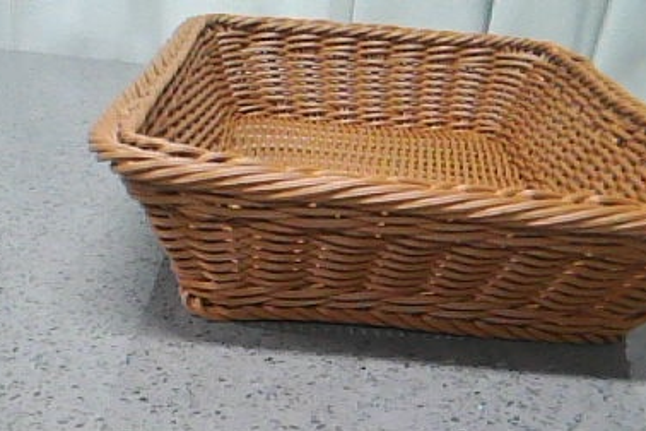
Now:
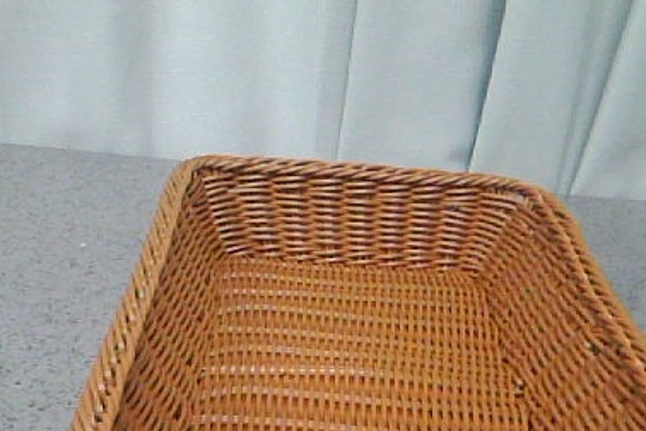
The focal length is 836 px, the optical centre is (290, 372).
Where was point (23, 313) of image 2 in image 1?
[35, 149]
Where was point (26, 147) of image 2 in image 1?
[36, 54]
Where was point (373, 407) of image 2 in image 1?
hidden
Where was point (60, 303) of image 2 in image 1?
[73, 144]
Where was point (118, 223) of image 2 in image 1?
hidden
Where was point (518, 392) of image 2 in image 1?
hidden
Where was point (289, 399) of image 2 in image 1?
hidden
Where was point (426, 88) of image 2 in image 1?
out of view
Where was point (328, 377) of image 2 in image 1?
hidden
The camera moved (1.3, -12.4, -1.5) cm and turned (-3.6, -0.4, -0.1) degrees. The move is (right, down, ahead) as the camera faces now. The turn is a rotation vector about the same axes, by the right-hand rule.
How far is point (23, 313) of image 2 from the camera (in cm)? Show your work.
Match in image 1: (35, 149)
Lens distortion: small
With the camera's turn undone = (35, 149) rotated by (3.6, 0.4, 0.1) degrees = (37, 92)
Shift in y = 92 - 313 = -221 px
Pixels from centre = 92 - 372 = -280 px
Depth = (focal length * move down - pixels from centre * move ahead) / shift = (836 * (-12.4) - (-280) * (-1.5)) / (-221) = (-10366.4 - 420) / (-221) = -10786.4 / (-221) = 48.8 cm
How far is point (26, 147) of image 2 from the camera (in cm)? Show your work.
Match in image 1: (36, 54)
Lens distortion: small
With the camera's turn undone = (36, 54) rotated by (3.6, 0.4, 0.1) degrees = (36, -7)
Shift in y = -7 - 147 = -154 px
Pixels from centre = -7 - 372 = -379 px
Depth = (focal length * move down - pixels from centre * move ahead) / shift = (836 * (-12.4) - (-379) * (-1.5)) / (-154) = (-10366.4 - 568.5) / (-154) = -10934.9 / (-154) = 71.0 cm
